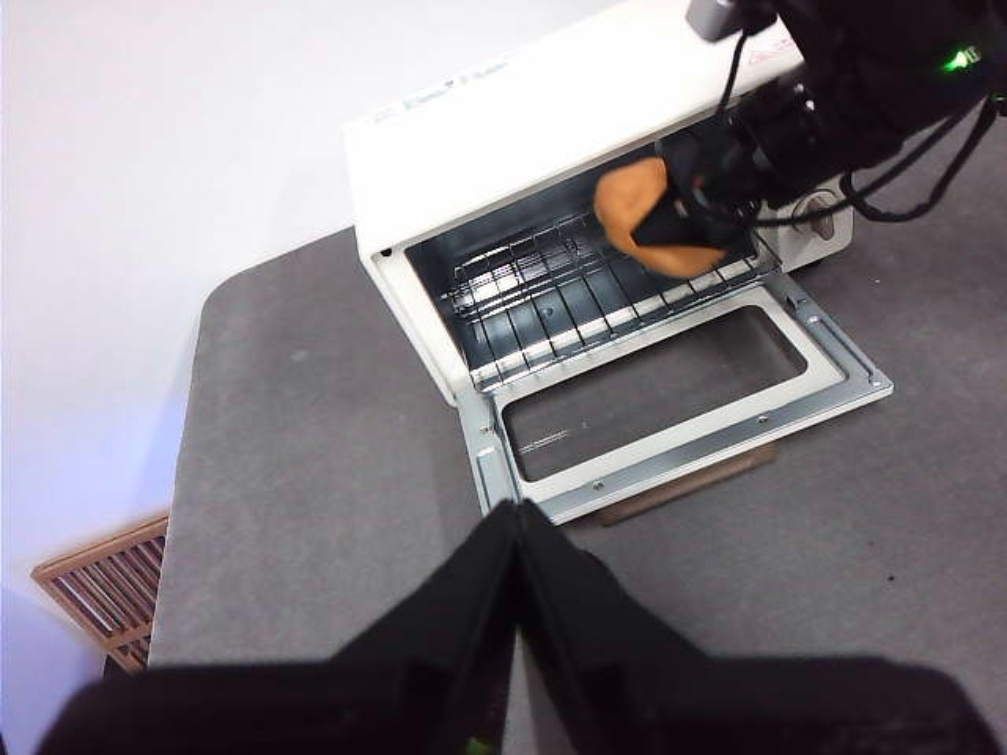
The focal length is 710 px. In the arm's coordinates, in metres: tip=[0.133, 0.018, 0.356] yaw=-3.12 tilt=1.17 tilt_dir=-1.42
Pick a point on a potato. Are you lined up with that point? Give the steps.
Potato: pixel (638, 203)
Going straight down, the gripper lands: below the picture
Error right in the picture ≈ 0.035 m
Error up in the picture ≈ 0.363 m
Picture right, in the arm's axes = (cos(yaw), sin(yaw)) = (cos(-3.12), sin(-3.12)) = (-1.000, -0.022)
Picture up, in the arm's axes = (-sin(yaw), cos(yaw)) = (0.022, -1.000)
Move = error right × picture right + error up × picture up = 0.035 × (-1.000, -0.022) + 0.363 × (0.022, -1.000) = (-0.027, -0.364) m
Target = tip + move = (0.133, 0.018) + (-0.027, -0.364) = (0.106, -0.346) m
Length of the move = √((-0.027)² + (-0.364)²) = 0.365 m
Lined up (within 0.02 m)? 0.365 ≥ 0.02, so no
